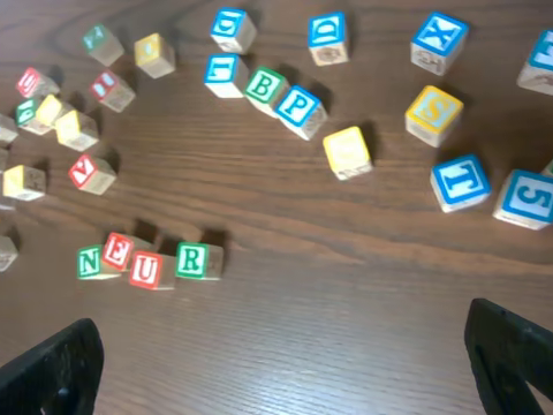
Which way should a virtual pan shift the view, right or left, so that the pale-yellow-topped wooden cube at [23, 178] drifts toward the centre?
left
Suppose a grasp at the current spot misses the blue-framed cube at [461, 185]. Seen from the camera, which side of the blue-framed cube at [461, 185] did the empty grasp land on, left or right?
left
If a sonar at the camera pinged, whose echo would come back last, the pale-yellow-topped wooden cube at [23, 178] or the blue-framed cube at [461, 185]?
the pale-yellow-topped wooden cube
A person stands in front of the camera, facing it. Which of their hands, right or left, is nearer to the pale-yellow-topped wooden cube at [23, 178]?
right
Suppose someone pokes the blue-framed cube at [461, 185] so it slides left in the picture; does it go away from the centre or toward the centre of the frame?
toward the centre
